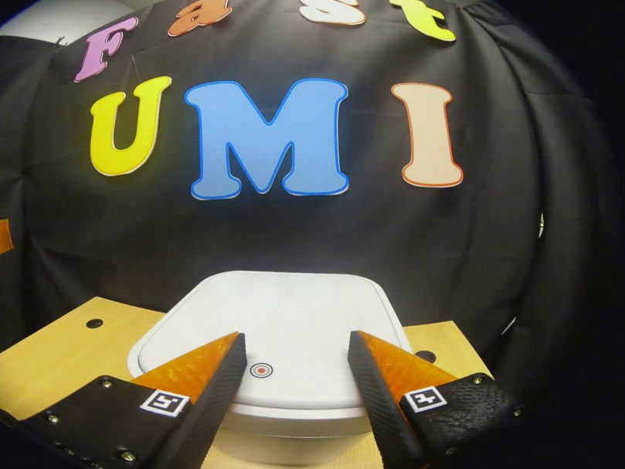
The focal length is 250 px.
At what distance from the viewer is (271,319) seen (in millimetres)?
186

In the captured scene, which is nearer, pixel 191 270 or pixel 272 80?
pixel 272 80

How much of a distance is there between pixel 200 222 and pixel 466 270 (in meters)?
0.650

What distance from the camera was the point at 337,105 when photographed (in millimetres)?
443

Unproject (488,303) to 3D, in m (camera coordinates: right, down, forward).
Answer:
(0.513, 0.224, 0.553)

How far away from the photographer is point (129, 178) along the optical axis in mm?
448

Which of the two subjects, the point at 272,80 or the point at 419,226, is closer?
the point at 272,80

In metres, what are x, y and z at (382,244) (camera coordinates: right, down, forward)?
(0.153, 0.025, 0.521)

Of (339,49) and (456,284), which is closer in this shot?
(339,49)

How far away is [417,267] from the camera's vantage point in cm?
53.6

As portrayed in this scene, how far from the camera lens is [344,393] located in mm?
109

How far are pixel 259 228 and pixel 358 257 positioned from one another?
0.220 metres

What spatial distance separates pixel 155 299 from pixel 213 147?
1.484 ft

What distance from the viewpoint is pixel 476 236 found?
522mm

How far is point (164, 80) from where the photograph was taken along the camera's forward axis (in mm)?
398

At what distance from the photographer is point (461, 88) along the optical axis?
1.449ft

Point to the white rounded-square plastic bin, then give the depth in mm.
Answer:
[280,335], 165 mm

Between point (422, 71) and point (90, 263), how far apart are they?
106.5 cm
